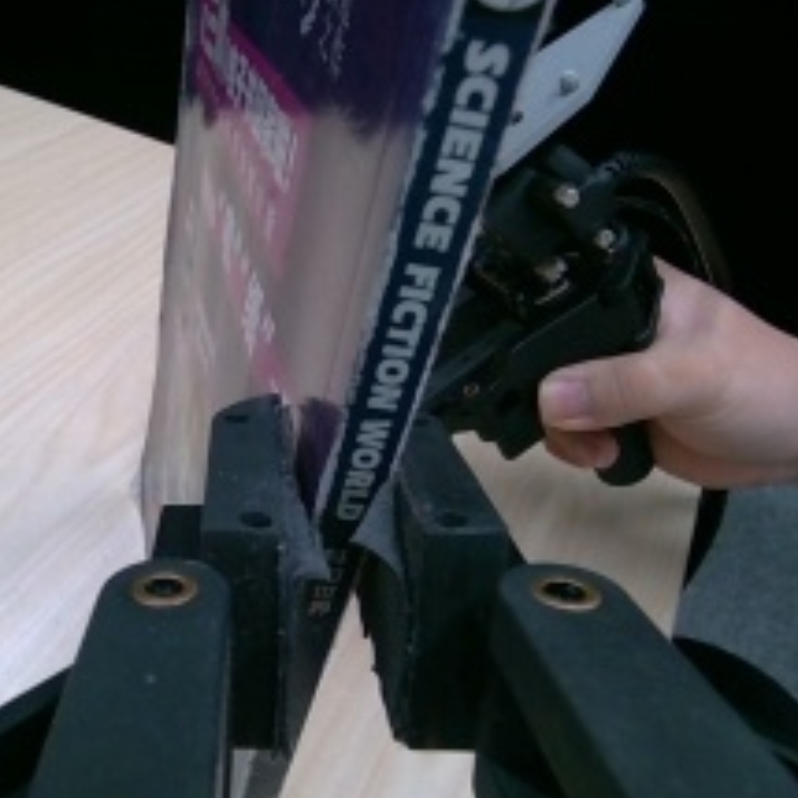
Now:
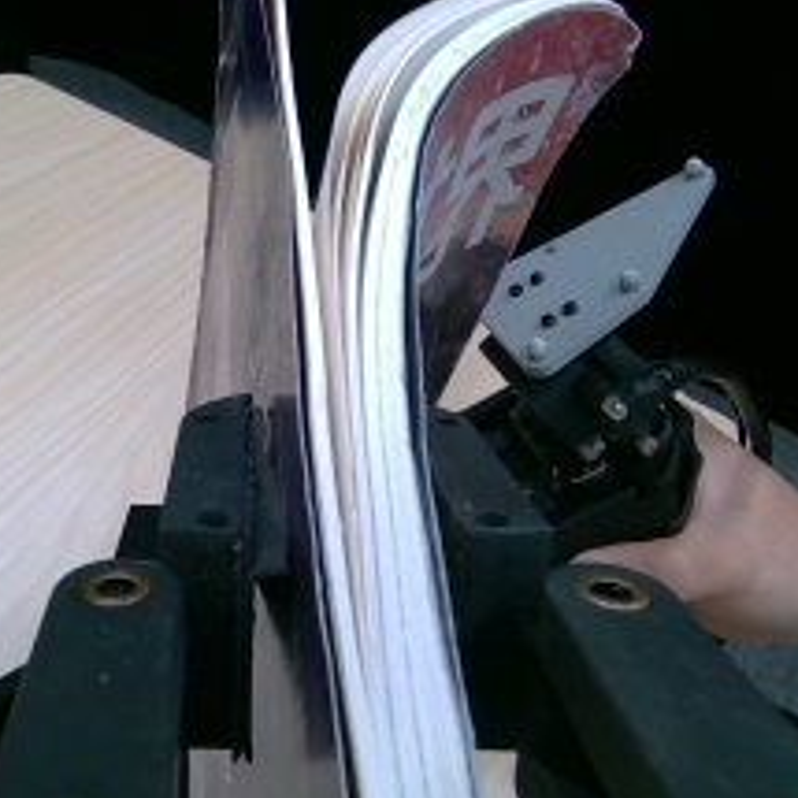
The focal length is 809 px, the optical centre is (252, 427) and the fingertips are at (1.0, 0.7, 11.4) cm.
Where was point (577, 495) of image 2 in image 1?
[542, 314]
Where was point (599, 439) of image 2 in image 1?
[559, 261]
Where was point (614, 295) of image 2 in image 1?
[556, 97]
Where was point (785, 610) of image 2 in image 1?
[761, 423]
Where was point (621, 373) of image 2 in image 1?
[571, 175]
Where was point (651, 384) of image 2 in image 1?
[600, 175]
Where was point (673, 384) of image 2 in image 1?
[622, 173]
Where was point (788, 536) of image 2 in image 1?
[755, 349]
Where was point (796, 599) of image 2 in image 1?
[771, 410]
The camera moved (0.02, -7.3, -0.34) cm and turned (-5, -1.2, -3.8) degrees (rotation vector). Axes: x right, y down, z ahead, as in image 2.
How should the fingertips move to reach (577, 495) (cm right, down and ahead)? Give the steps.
Same point in image 1: (542, 314)
Lens distortion: small
With the camera's turn undone = (542, 314) rotated by (5, 1.2, 3.8) degrees = (575, 260)
Shift in y = 260 − 495 = -235 px
Pixels from centre = 260 − 427 = -167 px
Depth = (focal length × move down − pixels from centre × move ahead) / shift = (809 × (-7.3) − (-167) × (-0.34)) / (-235) = (-5905.7 − 56.78) / (-235) = -5962.48 / (-235) = 25.4 cm
Right of the camera = (x − centre x) × depth / focal length = (577 − 252) × 25.4 / 809 = 10.2 cm
Down from the camera = (y − centre y) × depth / focal length = (495 − 427) × 25.4 / 809 = 2.1 cm
Offset = (right, down, depth) − fingertips = (10.2, 2.1, 25.4) − (1.0, 0.7, 11.4) = (9.2, 1.4, 14.0) cm
Between the fingers? no
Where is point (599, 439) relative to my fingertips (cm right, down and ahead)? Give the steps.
Same point in image 1: (559, 261)
Lens distortion: small
With the camera's turn undone = (559, 261) rotated by (5, 1.2, 3.8) degrees = (598, 206)
Shift in y = 206 − 439 = -233 px
Pixels from centre = 206 − 427 = -221 px
Depth = (focal length × move down − pixels from centre × move ahead) / shift = (809 × (-7.3) − (-221) × (-0.34)) / (-233) = (-5905.7 − 75.14) / (-233) = -5980.84 / (-233) = 25.7 cm
Right of the camera = (x − centre x) × depth / focal length = (599 − 252) × 25.7 / 809 = 11.0 cm
Down from the camera = (y − centre y) × depth / focal length = (439 − 427) × 25.7 / 809 = 0.4 cm
Offset = (right, down, depth) − fingertips = (11.0, 0.4, 25.7) − (1.0, 0.7, 11.4) = (10.0, -0.3, 14.3) cm
Between the fingers? no
